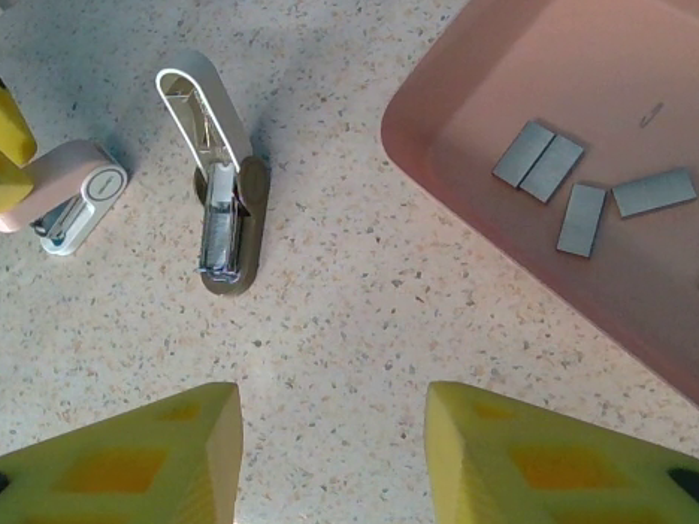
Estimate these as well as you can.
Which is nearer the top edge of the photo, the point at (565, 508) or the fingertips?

the fingertips

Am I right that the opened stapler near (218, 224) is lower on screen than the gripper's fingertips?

no

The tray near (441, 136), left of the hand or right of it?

right

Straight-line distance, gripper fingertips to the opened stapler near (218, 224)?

188 millimetres

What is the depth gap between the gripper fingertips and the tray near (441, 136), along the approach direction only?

174 millimetres

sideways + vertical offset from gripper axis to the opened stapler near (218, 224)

51 millimetres to the left, then 61 millimetres down

